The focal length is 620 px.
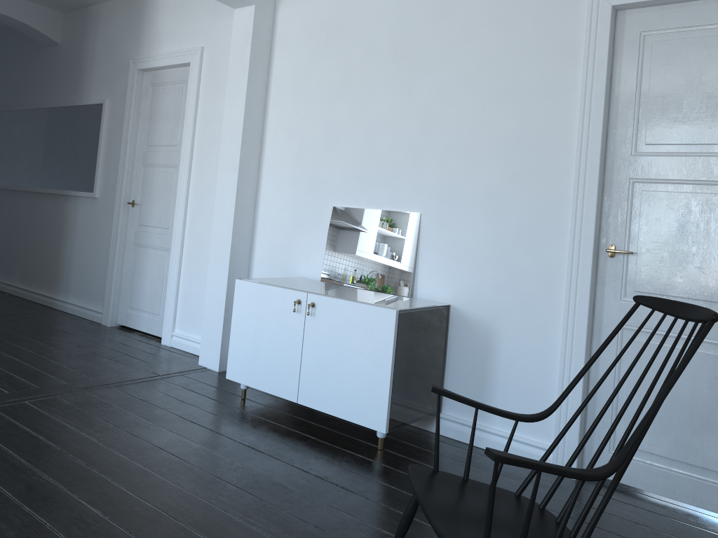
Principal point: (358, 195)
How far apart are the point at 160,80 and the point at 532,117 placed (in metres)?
3.56

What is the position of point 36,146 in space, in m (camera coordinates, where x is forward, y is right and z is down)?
(6.72, -3.51, -0.53)

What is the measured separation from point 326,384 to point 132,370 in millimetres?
1642

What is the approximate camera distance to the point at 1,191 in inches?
283

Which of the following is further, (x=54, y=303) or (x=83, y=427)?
(x=54, y=303)

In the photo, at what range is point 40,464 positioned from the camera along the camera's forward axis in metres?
2.64

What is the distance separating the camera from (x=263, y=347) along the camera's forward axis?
3.62 meters

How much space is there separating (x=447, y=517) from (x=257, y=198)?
10.5 ft

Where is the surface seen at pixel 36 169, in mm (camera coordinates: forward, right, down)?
(6683, -3495, -277)

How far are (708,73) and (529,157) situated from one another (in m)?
0.91

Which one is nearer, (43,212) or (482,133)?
(482,133)

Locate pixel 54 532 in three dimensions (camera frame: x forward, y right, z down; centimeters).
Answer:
(212, -104, 116)

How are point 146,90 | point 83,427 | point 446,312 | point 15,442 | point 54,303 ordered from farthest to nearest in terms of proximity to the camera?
point 446,312 → point 54,303 → point 146,90 → point 83,427 → point 15,442

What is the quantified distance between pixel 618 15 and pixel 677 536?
2.40m

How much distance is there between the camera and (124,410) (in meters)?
3.41

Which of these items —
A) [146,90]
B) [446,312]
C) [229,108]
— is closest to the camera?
[229,108]

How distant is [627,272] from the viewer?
302 centimetres

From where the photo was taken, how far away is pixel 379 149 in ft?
12.9

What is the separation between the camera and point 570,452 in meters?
3.03

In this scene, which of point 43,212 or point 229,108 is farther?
point 43,212

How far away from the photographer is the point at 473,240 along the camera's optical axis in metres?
3.47

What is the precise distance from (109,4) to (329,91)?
3.16 meters

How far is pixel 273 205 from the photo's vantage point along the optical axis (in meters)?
4.46
